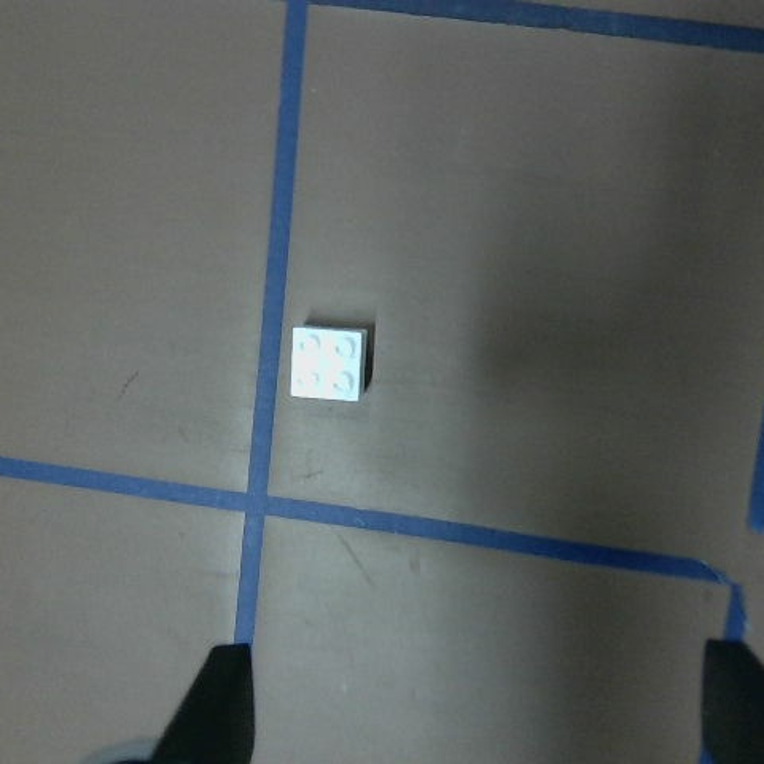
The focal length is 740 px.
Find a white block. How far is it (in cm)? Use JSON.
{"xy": [330, 357], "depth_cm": 33.9}
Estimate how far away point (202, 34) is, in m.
0.339
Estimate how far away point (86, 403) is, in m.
0.369
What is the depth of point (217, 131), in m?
0.345
